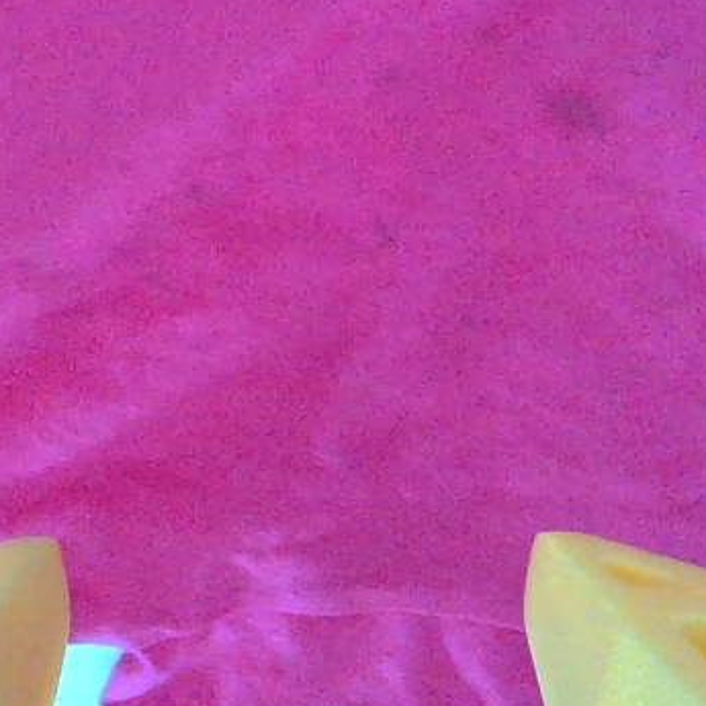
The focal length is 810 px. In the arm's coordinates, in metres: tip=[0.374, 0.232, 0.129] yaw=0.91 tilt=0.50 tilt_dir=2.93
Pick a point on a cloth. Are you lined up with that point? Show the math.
Cloth: at (291, 191)
Where the gripper would land: (394, 409)
Error right in the image ≈ -0.025 m
Error up in the image ≈ 0.054 m
Image right, in the arm's axes = (cos(yaw), sin(yaw)) = (cos(0.91), sin(0.91)) = (0.614, 0.790)
Image up, in the arm's axes = (-sin(yaw), cos(yaw)) = (-0.790, 0.614)
Move = error right · image right + error up · image up = -0.025 · (0.614, 0.790) + 0.054 · (-0.790, 0.614) = (-0.058, 0.013) m
Target = tip + move = (0.374, 0.232) + (-0.058, 0.013) = (0.316, 0.245) m
Length of the move = √((-0.058)² + 0.013²) = 0.059 m
Lined up (within 0.02 m)? 0.059 ≥ 0.02, so no
